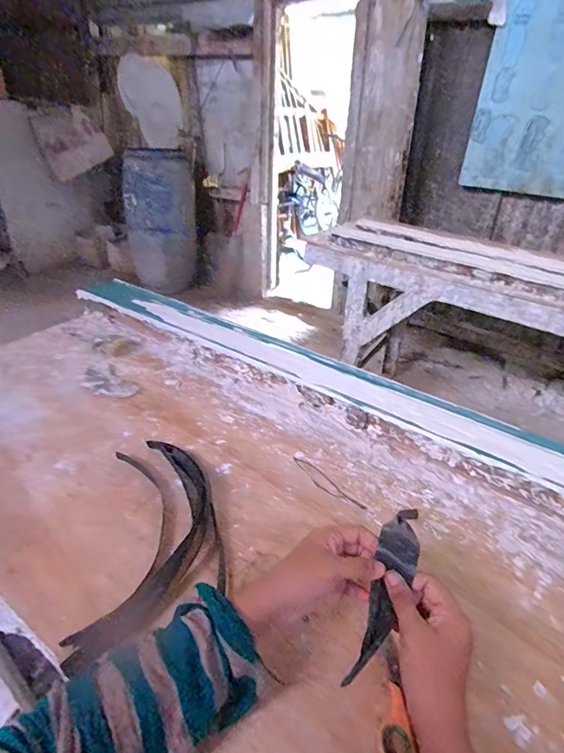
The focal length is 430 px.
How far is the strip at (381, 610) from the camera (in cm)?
39.1
